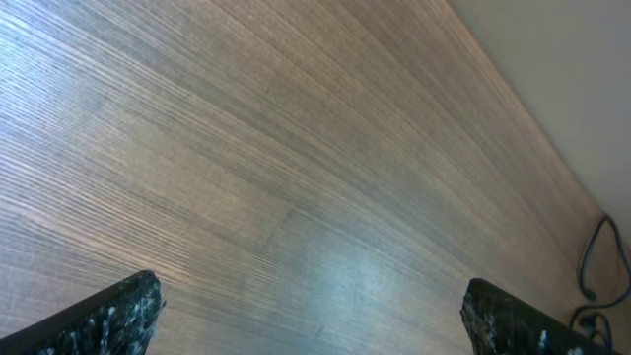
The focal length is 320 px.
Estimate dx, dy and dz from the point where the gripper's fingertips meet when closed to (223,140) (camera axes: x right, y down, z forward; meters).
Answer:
(-0.075, -0.064, 0.165)

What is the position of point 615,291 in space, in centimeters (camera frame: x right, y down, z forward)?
(61.2, 23.1, 64.8)

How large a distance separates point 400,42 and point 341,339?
319 millimetres

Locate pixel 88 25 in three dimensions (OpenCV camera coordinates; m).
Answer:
(-0.152, -0.102, 0.211)

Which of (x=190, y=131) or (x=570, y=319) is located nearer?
(x=190, y=131)

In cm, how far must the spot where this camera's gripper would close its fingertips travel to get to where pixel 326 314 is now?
25.6

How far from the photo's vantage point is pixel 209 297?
27.0 cm

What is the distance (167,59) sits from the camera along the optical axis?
0.771ft

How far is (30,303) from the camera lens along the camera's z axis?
21.4cm

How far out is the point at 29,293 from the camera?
21.3cm

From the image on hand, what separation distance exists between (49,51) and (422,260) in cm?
39.2

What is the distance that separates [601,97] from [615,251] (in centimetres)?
44.3

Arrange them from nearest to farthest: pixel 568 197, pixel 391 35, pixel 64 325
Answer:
pixel 64 325 → pixel 391 35 → pixel 568 197

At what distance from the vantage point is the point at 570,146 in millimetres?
469

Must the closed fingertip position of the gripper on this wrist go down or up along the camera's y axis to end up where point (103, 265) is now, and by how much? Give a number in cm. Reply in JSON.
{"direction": "down", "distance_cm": 3.0}

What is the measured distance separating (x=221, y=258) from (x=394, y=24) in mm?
282

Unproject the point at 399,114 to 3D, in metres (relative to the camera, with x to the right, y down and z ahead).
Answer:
(0.089, -0.067, 0.341)

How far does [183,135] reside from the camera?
0.246 meters

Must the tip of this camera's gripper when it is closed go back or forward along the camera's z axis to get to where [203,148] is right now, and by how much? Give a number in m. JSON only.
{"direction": "forward", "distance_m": 0.159}

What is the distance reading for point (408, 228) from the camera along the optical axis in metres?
0.365

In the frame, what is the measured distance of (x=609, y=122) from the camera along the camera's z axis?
392mm

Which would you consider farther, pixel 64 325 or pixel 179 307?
pixel 179 307

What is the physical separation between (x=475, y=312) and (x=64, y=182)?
252 mm

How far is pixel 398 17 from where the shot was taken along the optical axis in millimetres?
325

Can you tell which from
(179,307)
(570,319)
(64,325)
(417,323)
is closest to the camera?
(64,325)

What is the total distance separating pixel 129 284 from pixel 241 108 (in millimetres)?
202

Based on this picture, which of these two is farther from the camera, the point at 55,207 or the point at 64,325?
the point at 55,207
